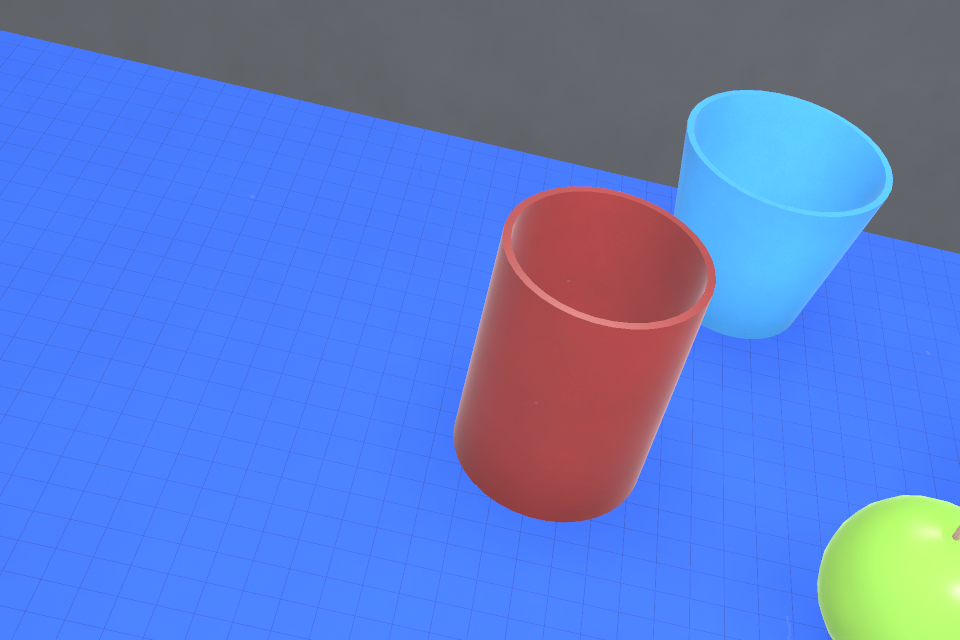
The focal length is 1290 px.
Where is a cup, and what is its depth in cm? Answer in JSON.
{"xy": [759, 231], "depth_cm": 52.9}
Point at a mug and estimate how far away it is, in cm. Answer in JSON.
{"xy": [568, 370], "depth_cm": 43.2}
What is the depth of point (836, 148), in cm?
58.0
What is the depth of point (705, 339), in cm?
57.6
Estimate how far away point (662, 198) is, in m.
0.65
